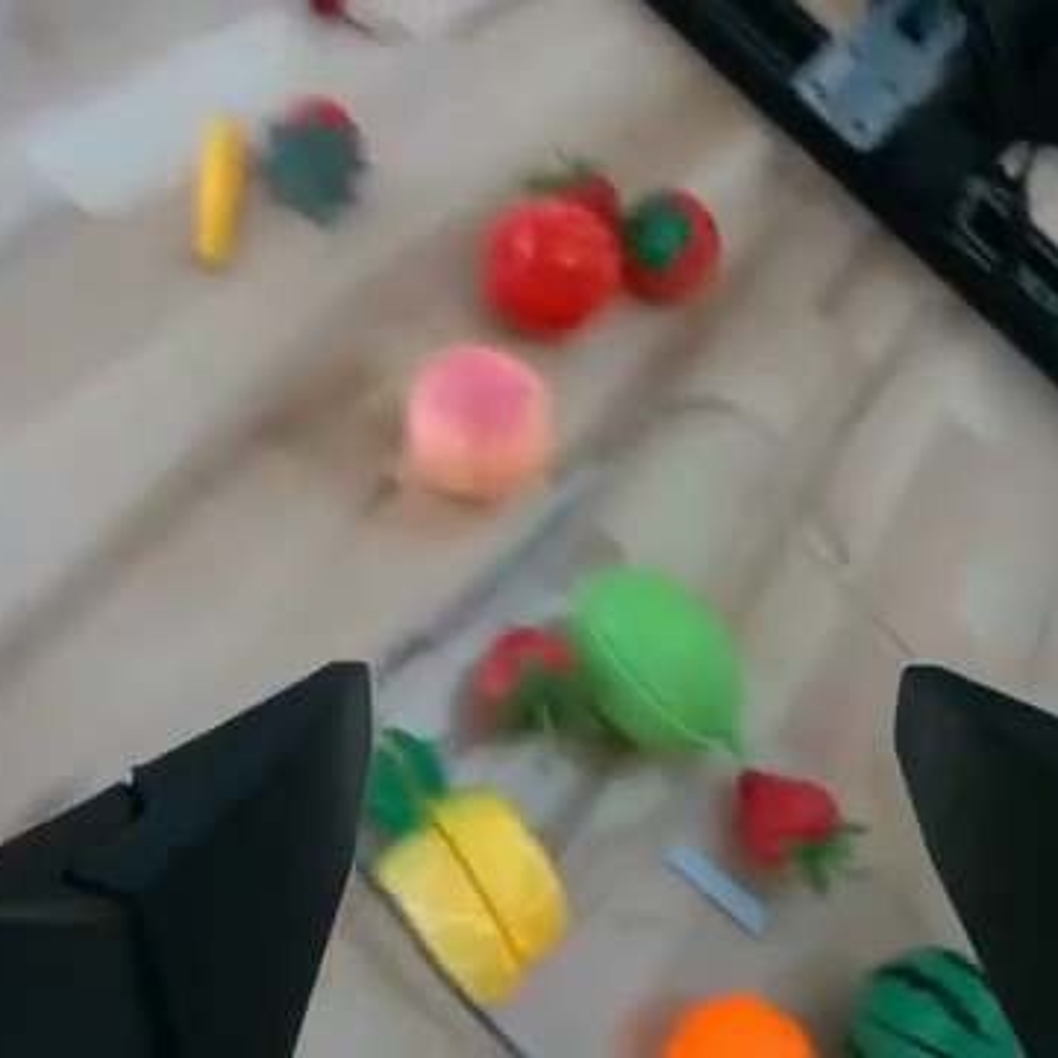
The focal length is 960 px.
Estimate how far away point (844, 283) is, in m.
0.489
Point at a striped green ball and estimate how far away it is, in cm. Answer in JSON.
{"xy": [933, 1015], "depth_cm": 28.6}
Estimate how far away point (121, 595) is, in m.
0.291
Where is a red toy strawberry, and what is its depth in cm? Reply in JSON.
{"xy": [789, 824], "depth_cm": 32.7}
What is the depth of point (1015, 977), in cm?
8.5
